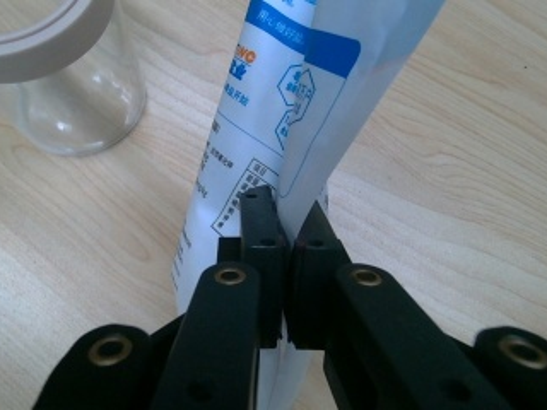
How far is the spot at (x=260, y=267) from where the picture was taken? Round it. The spot at (x=260, y=267) sits 8 centimeters from the camera.
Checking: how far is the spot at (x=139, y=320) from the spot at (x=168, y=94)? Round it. The actual distance between the spot at (x=139, y=320) and the spot at (x=168, y=94) is close to 13 centimeters.
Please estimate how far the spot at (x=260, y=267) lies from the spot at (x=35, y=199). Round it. The actual distance between the spot at (x=260, y=267) and the spot at (x=35, y=199) is close to 18 centimeters.
